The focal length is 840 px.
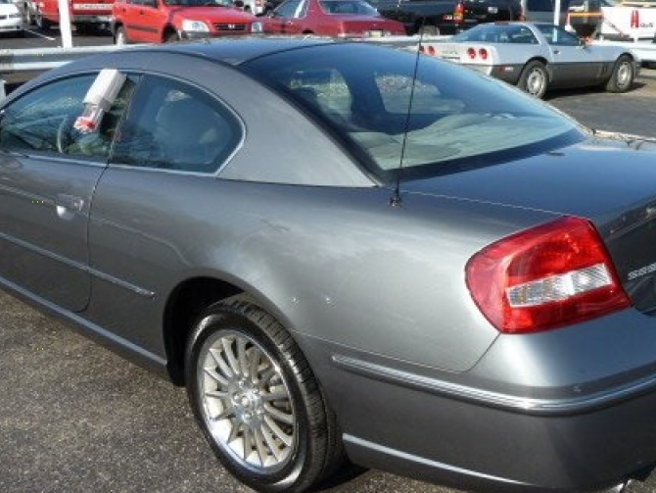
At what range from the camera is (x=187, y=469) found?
10.3 feet

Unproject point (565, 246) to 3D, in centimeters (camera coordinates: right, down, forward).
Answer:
(66, 0, 231)

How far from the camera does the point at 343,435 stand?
267 cm

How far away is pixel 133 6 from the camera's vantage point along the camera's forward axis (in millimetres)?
18601

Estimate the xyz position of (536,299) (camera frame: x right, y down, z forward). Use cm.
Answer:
(56, 14, 227)

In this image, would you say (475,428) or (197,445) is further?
(197,445)

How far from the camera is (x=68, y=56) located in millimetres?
11474

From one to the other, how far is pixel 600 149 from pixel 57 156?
234cm

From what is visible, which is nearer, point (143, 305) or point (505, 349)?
point (505, 349)

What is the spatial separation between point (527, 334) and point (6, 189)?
109 inches

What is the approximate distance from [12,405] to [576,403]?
98.0 inches

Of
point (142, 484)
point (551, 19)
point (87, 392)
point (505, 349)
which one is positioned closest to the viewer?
point (505, 349)

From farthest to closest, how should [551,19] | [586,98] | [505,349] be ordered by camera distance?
1. [551,19]
2. [586,98]
3. [505,349]

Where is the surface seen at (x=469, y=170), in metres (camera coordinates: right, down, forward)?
(0.47, -0.25, 2.78)

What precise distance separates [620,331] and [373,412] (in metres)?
0.75

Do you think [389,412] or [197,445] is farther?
[197,445]

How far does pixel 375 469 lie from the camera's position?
9.28 feet

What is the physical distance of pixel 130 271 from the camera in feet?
10.8

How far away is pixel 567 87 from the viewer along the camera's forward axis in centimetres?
1403

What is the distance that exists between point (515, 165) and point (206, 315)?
3.97 feet

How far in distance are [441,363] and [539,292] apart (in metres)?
0.34

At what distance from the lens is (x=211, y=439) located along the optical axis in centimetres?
313

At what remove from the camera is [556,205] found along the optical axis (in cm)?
243
